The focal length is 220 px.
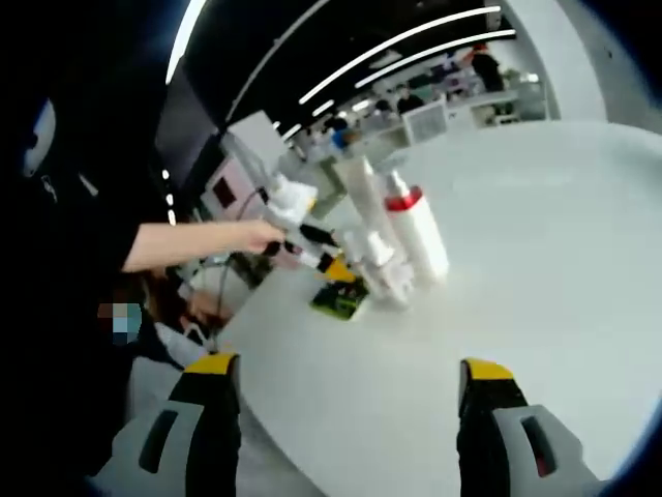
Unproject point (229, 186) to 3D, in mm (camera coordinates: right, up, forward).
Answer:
(-440, 276, 726)

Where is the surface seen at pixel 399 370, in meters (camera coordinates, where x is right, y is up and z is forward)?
(0.060, -0.119, 0.209)

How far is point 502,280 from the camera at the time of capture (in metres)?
0.21

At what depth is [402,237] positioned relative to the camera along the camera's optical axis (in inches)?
9.89

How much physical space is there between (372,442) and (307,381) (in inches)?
5.03

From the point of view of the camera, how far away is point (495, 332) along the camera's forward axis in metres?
0.18

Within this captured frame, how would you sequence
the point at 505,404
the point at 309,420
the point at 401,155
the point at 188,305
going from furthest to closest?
the point at 188,305 → the point at 401,155 → the point at 309,420 → the point at 505,404

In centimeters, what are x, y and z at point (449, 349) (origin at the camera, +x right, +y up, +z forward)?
(10.9, -9.4, 19.6)

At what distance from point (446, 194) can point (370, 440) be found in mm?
470

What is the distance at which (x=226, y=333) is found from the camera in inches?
19.20

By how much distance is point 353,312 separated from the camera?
31.4 cm

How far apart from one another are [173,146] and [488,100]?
2508 millimetres

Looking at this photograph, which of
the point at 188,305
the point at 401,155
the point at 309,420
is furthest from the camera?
the point at 188,305

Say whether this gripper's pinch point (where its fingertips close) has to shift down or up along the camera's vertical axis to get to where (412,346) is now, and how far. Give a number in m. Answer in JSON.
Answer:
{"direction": "down", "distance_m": 0.042}

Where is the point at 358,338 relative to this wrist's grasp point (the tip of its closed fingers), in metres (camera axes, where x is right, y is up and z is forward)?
(0.007, -0.049, 0.148)

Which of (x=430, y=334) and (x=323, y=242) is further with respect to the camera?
(x=323, y=242)

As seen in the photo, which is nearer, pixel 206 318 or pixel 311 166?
pixel 206 318

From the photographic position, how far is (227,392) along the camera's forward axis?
2.64 inches

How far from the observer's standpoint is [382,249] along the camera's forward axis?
23.2cm

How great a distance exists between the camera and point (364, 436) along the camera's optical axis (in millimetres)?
164

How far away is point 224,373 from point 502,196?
1.508 feet

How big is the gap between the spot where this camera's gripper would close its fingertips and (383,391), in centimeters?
11.3

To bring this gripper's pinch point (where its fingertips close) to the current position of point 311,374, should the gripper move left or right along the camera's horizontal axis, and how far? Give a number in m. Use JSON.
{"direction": "left", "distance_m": 0.055}

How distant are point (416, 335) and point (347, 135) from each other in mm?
3059

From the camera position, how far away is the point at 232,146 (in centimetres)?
61.1

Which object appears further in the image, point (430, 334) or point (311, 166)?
point (311, 166)

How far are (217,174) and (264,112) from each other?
175.51 inches
